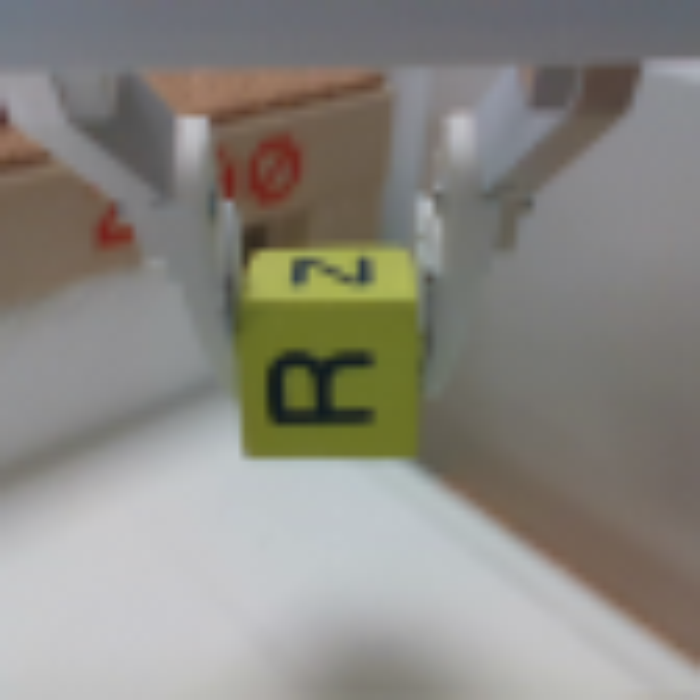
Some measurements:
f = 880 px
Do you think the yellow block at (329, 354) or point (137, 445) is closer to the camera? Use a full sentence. In the depth comparison of the yellow block at (329, 354) and point (137, 445), the closer one is the yellow block at (329, 354).
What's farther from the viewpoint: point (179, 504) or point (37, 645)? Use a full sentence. Out of point (179, 504) and point (37, 645), the one further from the camera is point (179, 504).
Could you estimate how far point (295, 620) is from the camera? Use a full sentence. Point (295, 620) is at a depth of 24.4cm.
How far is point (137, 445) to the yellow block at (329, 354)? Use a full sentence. Taking depth into account, point (137, 445) and the yellow block at (329, 354) are 13.0cm apart.
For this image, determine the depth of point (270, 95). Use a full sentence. Point (270, 95) sits 27.8cm from the camera.
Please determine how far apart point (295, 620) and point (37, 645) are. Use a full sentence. The 3D distance between point (295, 620) and point (37, 645) comes to 6.8cm.
